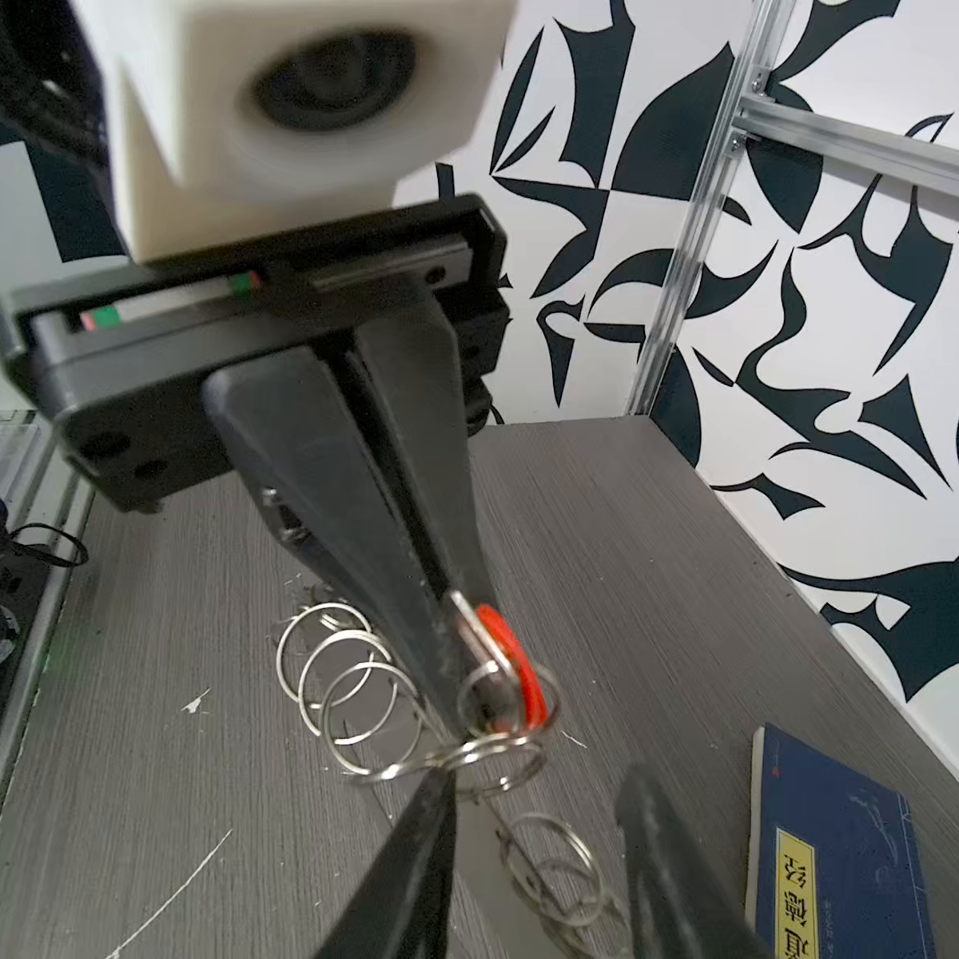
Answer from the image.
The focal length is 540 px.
From the middle of the image, which direction, right or left, should a sideways sweep go so that it meets the blue book on its way to the border?
right
Suppose the arm on whichever side of the frame is closer handles the blue book. Is that the left-side arm?
no
